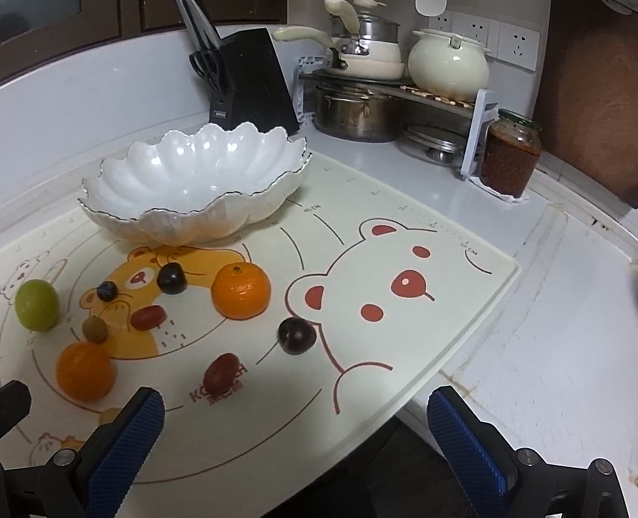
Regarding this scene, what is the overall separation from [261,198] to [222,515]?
25.6cm

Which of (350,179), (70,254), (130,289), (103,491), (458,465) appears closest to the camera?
(103,491)

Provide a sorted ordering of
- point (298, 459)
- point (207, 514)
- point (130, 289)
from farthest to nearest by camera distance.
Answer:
1. point (130, 289)
2. point (298, 459)
3. point (207, 514)

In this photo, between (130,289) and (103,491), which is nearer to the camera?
(103,491)

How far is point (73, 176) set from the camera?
43.2 cm

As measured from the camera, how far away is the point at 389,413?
19.1 cm

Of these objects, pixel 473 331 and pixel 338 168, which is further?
pixel 338 168

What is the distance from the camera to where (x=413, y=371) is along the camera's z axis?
218 mm

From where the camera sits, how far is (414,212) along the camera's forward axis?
405mm

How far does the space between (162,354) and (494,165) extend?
55.1cm

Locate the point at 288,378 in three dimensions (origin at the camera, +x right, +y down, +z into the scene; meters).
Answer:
(-0.020, 0.082, 0.209)

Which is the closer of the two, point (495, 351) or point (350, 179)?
point (495, 351)

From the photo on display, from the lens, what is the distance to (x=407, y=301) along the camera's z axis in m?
0.276

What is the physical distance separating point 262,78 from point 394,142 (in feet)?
1.008

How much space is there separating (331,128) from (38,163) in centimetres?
57.6

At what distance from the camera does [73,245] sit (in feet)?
1.050

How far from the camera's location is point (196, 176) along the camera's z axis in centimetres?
43.8

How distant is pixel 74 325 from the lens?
225 millimetres

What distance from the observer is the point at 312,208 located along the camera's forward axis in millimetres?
392

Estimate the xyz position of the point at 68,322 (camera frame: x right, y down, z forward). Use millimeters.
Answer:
(-234, 53, 228)

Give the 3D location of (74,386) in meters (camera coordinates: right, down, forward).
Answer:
(-0.166, 0.083, 0.157)

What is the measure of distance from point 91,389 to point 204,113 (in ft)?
1.900

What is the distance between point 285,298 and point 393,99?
0.502m
